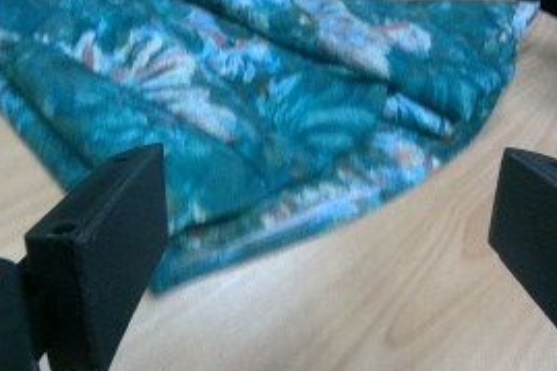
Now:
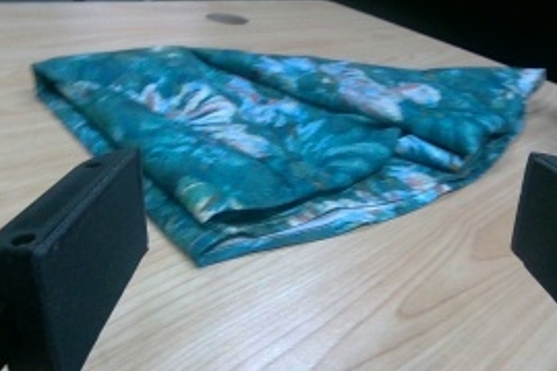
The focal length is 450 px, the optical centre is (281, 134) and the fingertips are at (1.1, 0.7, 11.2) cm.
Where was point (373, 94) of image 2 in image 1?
[358, 40]
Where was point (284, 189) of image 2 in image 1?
[257, 184]
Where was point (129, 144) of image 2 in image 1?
[63, 124]
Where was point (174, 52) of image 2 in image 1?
out of view
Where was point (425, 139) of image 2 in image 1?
[414, 100]
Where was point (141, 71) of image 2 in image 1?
[76, 12]
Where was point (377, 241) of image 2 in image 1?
[362, 241]
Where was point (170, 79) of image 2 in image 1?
[113, 25]
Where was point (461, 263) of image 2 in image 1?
[451, 263]
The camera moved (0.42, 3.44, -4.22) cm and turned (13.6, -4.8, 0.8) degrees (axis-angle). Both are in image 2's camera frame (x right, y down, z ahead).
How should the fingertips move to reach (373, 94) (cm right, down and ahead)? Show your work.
Same point in image 1: (358, 40)
Lens distortion: small
Corrected for the turn = (358, 40) rotated by (-13.6, 4.8, -0.8) degrees = (395, 146)
Disparity in y = 146 - 94 = 52 px
Pixels from centre = 146 - 134 = 12 px
Depth = (focal length * move down - pixels from centre * move ahead) / disparity = (450 * 3.44 - 12 * (-4.22)) / 52 = (1548 - (-50.64)) / 52 = 1598.64 / 52 = 30.7 cm
Right of the camera = (x - centre x) * depth / focal length = (373 - 281) * 30.7 / 450 = 6.3 cm
Down from the camera = (y - centre y) * depth / focal length = (94 - 134) * 30.7 / 450 = -2.7 cm
From the fingertips = (right, down, depth) - fingertips = (6.3, -2.7, 30.7) - (1.1, 0.7, 11.2) = (5.2, -3.4, 19.5) cm
Between the fingers? no
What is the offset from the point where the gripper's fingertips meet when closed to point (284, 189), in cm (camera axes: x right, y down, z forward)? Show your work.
Same point in image 1: (257, 184)
Lens distortion: small
Corrected for the turn = (257, 184) rotated by (-13.6, 4.8, -0.8) degrees = (296, 297)
Disparity in y = 297 - 189 = 108 px
Pixels from centre = 297 - 134 = 163 px
Depth = (focal length * move down - pixels from centre * move ahead) / disparity = (450 * 3.44 - 163 * (-4.22)) / 108 = (1548 - (-687.86)) / 108 = 2235.86 / 108 = 20.7 cm
Right of the camera = (x - centre x) * depth / focal length = (284 - 281) * 20.7 / 450 = 0.1 cm
Down from the camera = (y - centre y) * depth / focal length = (189 - 134) * 20.7 / 450 = 2.5 cm
From the fingertips = (right, down, depth) - fingertips = (0.1, 2.5, 20.7) - (1.1, 0.7, 11.2) = (-1.0, 1.8, 9.5) cm
Between the fingers? no
